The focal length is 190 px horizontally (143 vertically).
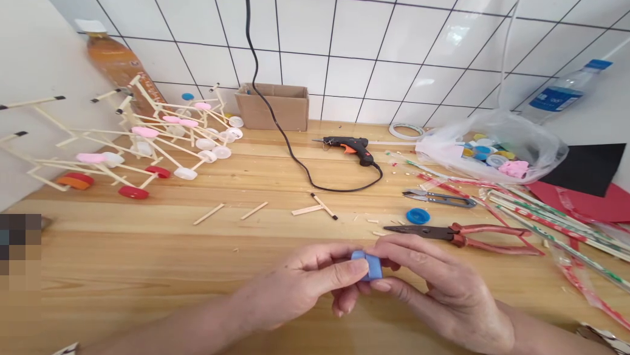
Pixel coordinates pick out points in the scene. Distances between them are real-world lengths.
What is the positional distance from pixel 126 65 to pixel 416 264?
55.6 centimetres

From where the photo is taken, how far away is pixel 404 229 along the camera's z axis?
0.27m

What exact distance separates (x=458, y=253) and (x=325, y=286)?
0.22 meters

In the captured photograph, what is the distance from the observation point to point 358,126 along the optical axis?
1.691 feet

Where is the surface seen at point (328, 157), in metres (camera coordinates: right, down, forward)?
(0.028, -0.057, 0.398)

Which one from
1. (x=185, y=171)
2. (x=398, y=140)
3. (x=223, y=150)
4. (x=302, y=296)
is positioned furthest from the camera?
(x=398, y=140)

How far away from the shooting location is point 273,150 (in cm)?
40.5

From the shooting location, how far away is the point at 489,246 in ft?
0.81

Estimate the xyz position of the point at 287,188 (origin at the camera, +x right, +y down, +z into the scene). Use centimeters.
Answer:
(-4.6, 2.4, 32.6)

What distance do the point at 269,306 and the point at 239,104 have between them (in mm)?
433

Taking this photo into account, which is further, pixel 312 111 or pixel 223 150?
pixel 312 111

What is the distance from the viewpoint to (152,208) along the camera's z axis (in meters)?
0.29

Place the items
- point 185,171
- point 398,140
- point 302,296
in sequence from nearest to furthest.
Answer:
point 302,296
point 185,171
point 398,140

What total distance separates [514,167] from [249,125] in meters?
0.57

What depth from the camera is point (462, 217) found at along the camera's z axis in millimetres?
304

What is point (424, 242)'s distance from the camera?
16.2 cm

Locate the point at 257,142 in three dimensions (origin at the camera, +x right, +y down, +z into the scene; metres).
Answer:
(-0.129, -0.106, 0.432)

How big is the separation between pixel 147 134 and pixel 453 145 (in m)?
0.56

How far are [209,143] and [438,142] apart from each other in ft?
1.59

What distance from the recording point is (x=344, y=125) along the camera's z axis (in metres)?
0.51

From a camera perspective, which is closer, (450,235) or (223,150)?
(450,235)

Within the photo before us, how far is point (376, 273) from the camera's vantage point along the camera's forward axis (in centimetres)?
15.9
